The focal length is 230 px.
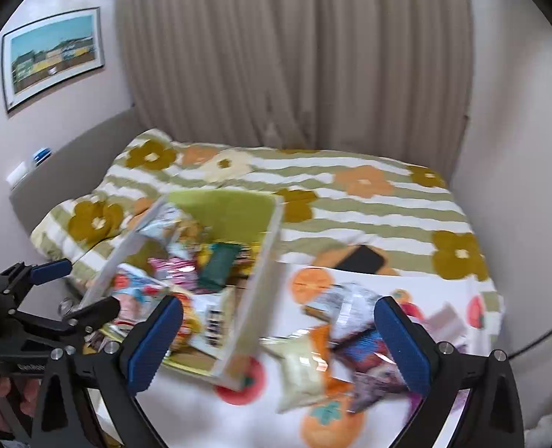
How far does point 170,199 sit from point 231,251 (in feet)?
0.601

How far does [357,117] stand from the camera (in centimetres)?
114.3

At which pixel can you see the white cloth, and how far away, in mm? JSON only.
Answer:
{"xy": [187, 419], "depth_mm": 219}

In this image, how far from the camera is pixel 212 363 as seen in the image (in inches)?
11.07

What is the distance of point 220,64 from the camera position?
1099mm

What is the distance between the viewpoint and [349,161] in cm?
110.2

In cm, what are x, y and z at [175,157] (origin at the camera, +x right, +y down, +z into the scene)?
(-57.2, -38.7, 118.2)

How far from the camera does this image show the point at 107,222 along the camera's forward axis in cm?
79.2

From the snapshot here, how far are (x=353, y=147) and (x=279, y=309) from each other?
1.177 meters

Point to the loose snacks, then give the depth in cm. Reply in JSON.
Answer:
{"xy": [354, 349], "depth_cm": 25.0}

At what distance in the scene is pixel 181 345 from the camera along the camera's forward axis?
279 millimetres

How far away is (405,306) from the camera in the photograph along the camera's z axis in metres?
0.344

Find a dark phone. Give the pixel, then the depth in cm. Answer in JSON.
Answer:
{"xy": [361, 260], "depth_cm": 66.9}

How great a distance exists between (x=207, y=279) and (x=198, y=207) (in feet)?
0.528

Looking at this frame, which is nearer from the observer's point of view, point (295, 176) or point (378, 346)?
point (378, 346)

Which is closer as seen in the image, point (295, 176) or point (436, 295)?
point (436, 295)

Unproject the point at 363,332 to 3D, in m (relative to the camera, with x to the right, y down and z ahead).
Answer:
(0.116, 0.143, 0.263)

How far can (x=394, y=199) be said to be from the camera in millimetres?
884

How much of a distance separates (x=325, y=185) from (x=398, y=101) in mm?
730

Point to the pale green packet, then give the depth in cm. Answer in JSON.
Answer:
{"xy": [302, 375], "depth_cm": 23.6}

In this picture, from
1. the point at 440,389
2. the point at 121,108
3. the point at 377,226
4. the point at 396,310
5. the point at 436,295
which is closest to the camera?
the point at 440,389
